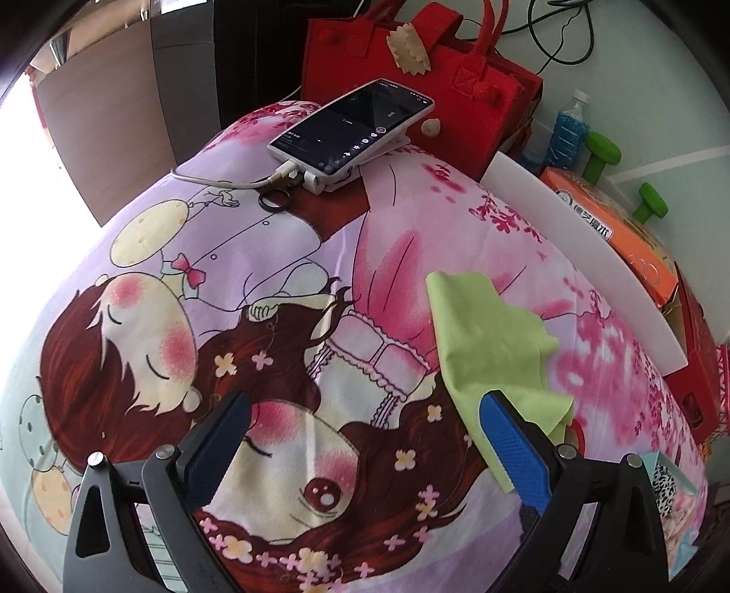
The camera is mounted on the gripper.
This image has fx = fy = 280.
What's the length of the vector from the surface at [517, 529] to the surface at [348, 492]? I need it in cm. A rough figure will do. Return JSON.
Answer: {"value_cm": 12}
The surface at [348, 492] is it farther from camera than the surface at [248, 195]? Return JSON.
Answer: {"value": false}
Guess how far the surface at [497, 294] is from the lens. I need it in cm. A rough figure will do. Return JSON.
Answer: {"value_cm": 19}
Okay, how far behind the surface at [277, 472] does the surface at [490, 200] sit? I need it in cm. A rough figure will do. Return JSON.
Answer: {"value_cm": 12}
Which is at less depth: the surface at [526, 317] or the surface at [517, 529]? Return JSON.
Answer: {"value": "surface at [517, 529]"}
